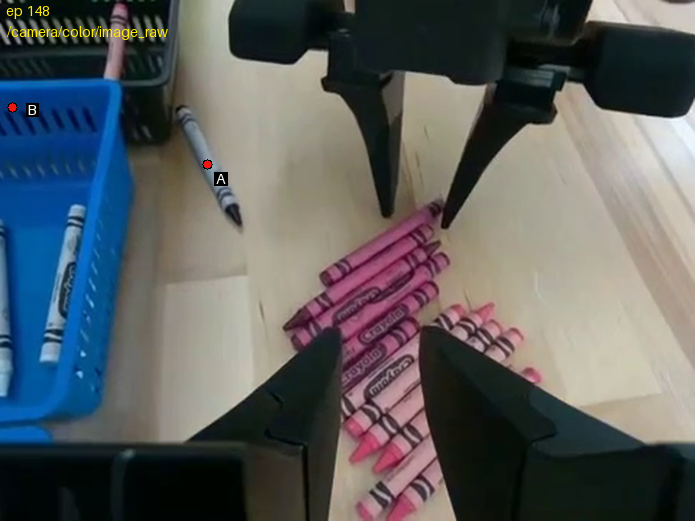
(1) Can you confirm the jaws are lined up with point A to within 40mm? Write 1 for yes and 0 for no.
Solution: 0
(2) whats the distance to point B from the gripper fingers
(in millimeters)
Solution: 216mm
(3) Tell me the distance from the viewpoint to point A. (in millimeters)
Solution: 258mm
